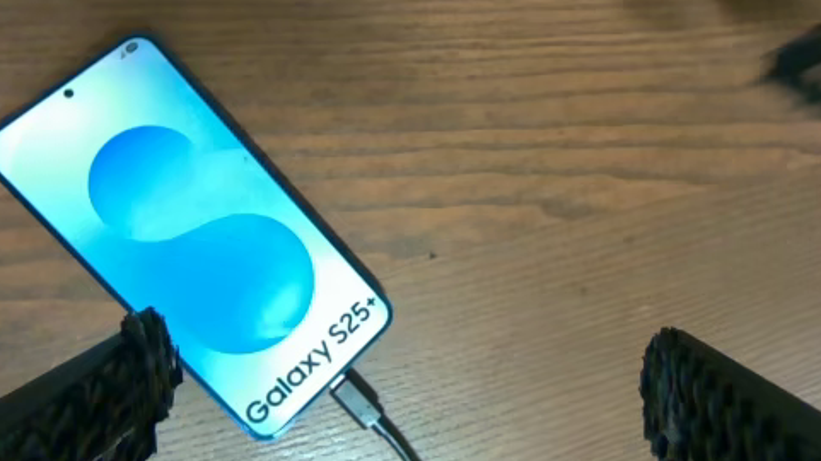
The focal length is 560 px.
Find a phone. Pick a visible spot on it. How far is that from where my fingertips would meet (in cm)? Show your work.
Where the fingertips would meet: pixel (403, 360), depth ≈ 9.5 cm
Phone: pixel (125, 157), depth ≈ 21.3 cm
Ahead = object depth - fingertip depth = 21.3 - 9.5 = 11.8 cm
Right of the fingertips ≈ -10.8 cm
Down from the fingertips ≈ -3.6 cm
Straight-line distance = sqrt(ahead^2 + right^2 + down^2) = sqrt(11.8^2 + (-10.8)^2 + (-3.6)^2) = 16.4 cm
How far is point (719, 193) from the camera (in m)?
0.310
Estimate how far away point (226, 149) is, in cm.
22.4
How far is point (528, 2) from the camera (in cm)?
28.3
